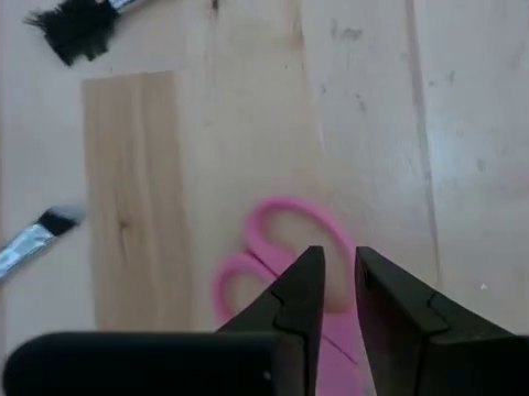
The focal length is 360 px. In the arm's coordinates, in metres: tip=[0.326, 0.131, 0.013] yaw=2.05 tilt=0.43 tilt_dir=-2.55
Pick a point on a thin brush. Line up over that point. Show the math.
Thin brush: at (77, 25)
Spot straight below the gripper: (339, 253)
Gap right in the picture ~ -0.101 m
Gap up in the picture ~ 0.087 m
Picture right, in the arm's axes = (cos(yaw), sin(yaw)) = (cos(2.05), sin(2.05)) = (-0.461, 0.887)
Picture up, in the arm's axes = (-sin(yaw), cos(yaw)) = (-0.887, -0.461)
Move = gap right * picture right + gap up * picture up = -0.101 * (-0.461, 0.887) + 0.087 * (-0.887, -0.461) = (-0.031, -0.130) m
New position = tip + move = (0.326, 0.131) + (-0.031, -0.130) = (0.295, 0.001) m
Length of the move = sqrt((-0.031)**2 + (-0.130)**2) = 0.134 m
Lined up before moving (within 0.02 m)? 0.134 >= 0.02, so no
